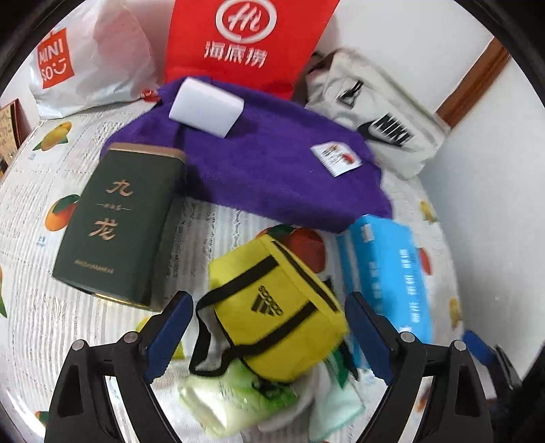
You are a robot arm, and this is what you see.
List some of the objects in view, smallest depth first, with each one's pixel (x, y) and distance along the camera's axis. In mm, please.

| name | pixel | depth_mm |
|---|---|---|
| dark green tin box | [116, 245] | 103 |
| light green plastic package | [232, 402] | 108 |
| yellow adidas bag | [276, 317] | 133 |
| blue tissue pack | [380, 261] | 179 |
| white small box | [198, 104] | 198 |
| purple towel | [265, 165] | 251 |
| white nike drawstring bag | [355, 93] | 285 |

